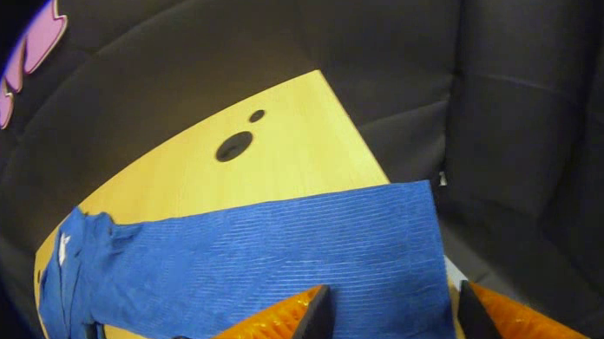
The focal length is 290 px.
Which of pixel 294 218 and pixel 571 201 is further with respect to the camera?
pixel 571 201

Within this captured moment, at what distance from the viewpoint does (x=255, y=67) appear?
0.44 m

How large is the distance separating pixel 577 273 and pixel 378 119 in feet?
2.00

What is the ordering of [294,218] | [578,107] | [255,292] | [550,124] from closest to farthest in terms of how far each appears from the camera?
[255,292] < [294,218] < [578,107] < [550,124]

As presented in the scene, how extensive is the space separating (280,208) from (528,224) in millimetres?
603

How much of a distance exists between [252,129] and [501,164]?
20.21 inches

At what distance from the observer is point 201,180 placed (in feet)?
1.09

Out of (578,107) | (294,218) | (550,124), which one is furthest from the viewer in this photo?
(550,124)

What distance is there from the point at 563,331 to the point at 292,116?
0.36 meters

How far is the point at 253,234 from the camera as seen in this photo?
0.724ft

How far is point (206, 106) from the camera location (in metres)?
0.47

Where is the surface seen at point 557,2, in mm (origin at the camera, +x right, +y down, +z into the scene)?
(346, -316, 212)

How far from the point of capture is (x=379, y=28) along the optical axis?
413mm

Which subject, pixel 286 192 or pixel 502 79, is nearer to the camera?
pixel 286 192

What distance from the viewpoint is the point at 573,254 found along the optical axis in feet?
1.14

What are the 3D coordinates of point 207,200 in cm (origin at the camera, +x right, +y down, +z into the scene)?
(-10.6, 3.6, 29.4)

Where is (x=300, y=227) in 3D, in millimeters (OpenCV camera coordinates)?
(-2, 49, 206)

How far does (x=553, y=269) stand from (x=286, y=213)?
67.9 cm

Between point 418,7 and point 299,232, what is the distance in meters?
0.47

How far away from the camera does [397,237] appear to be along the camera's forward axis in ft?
0.55

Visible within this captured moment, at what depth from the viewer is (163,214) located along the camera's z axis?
31.6 centimetres

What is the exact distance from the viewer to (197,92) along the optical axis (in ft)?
1.46
